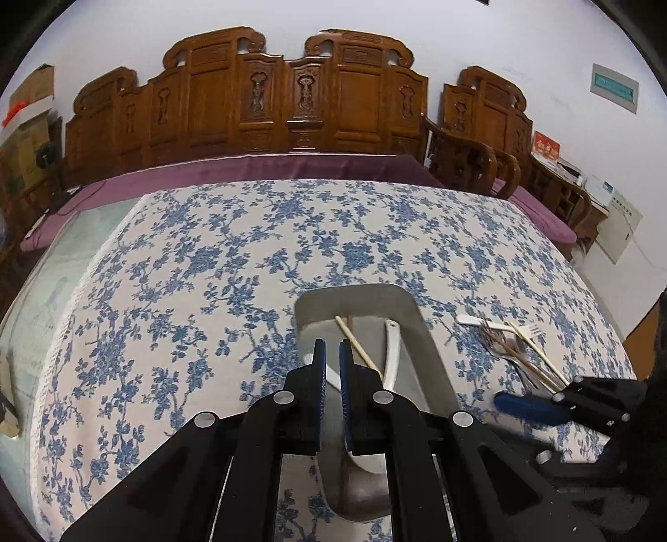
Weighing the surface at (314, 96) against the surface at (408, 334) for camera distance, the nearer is the surface at (408, 334).
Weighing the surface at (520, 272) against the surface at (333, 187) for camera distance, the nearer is the surface at (520, 272).
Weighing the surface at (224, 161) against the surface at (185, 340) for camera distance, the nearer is the surface at (185, 340).
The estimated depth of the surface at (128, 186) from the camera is 80.1 cm.
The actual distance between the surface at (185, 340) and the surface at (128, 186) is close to 104.2 cm.
